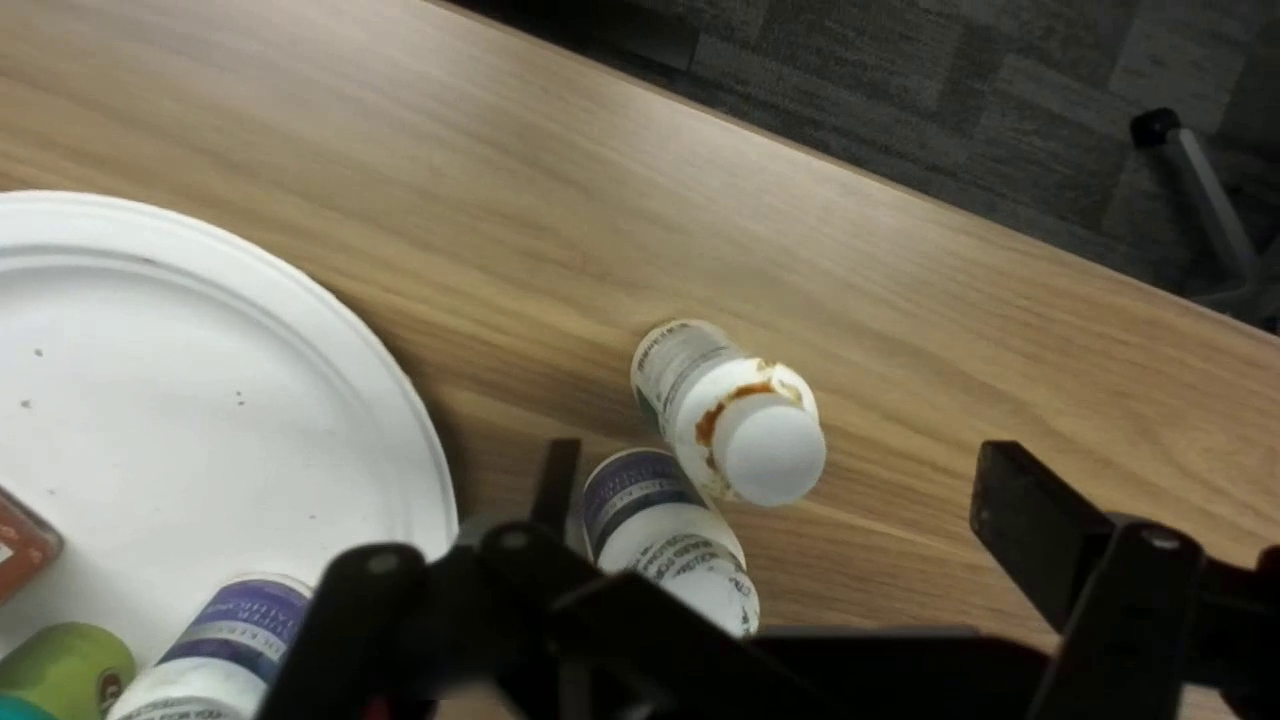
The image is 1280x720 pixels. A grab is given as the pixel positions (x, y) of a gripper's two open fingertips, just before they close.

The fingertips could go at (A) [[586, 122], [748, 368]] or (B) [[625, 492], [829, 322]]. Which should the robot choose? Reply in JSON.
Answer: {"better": "B", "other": "finger_hits_object"}

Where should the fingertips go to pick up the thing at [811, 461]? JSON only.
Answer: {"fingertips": [[623, 354], [841, 453]]}

